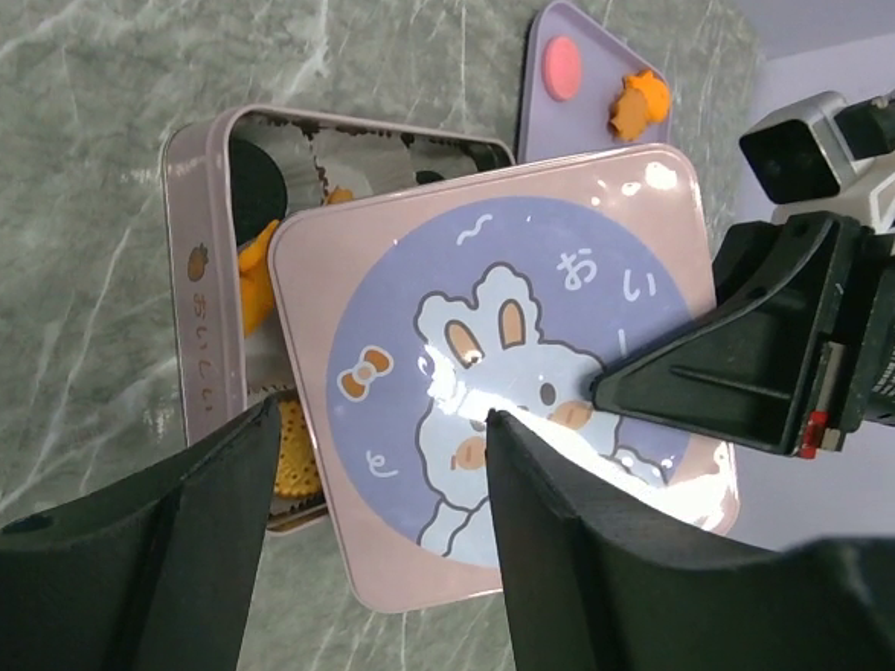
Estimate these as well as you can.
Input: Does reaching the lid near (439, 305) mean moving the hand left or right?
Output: right
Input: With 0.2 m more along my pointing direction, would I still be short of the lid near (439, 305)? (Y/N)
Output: N
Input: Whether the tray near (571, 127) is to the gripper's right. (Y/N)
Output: Y
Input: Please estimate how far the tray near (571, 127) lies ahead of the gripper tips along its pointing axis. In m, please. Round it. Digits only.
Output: 0.35
